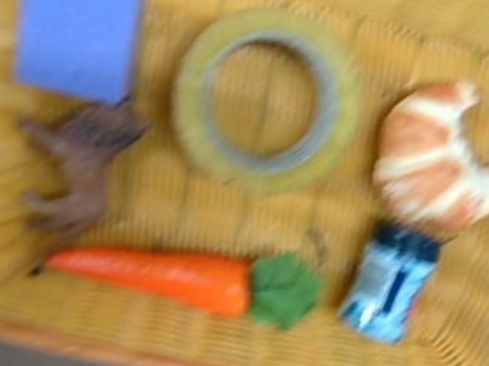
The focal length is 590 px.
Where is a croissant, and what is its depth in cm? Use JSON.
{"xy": [428, 177], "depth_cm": 36.9}
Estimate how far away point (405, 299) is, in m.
0.399
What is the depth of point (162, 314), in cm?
41.3
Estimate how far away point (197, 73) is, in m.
0.344
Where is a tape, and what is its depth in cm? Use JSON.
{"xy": [300, 165], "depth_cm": 36.6}
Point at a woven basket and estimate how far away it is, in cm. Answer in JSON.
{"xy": [425, 9], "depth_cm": 35.7}
